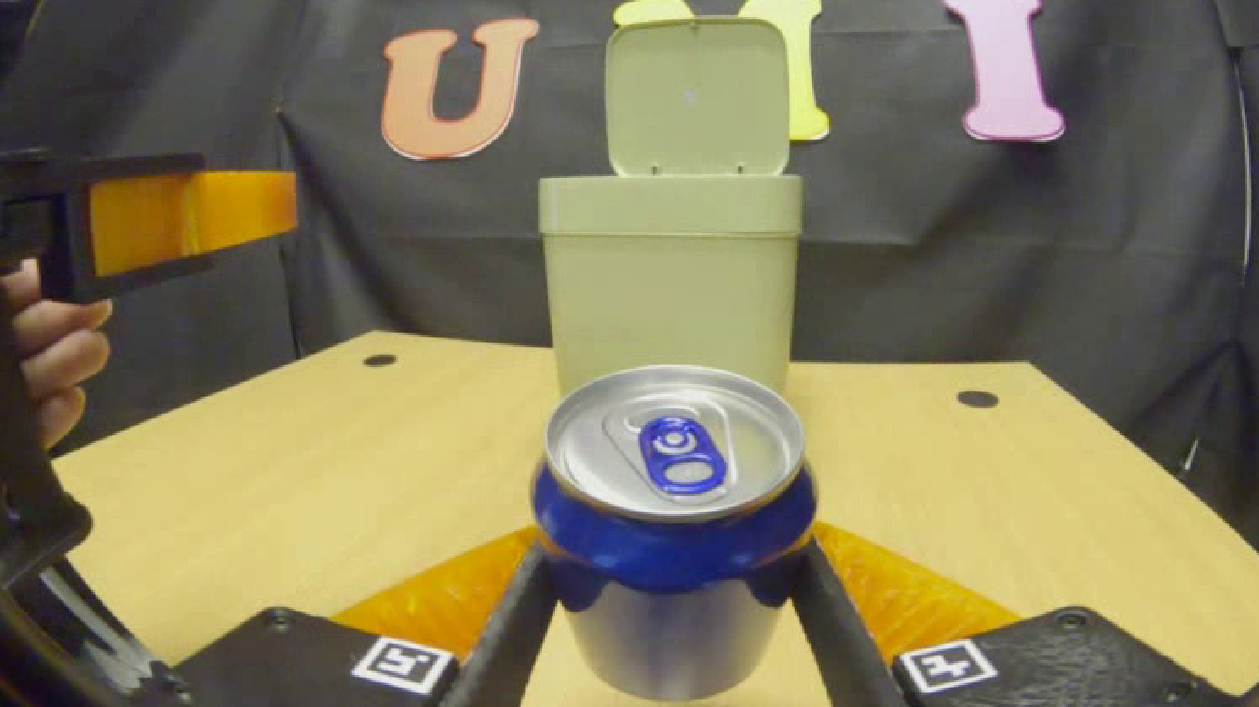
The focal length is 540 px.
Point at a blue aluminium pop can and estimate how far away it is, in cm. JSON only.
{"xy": [670, 491], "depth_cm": 9.7}
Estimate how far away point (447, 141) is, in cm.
85.4
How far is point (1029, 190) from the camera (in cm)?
68.7
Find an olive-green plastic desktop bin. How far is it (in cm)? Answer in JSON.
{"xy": [670, 234], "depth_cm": 37.3}
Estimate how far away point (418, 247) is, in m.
0.89
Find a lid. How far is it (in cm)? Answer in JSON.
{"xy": [694, 68], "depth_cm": 51.7}
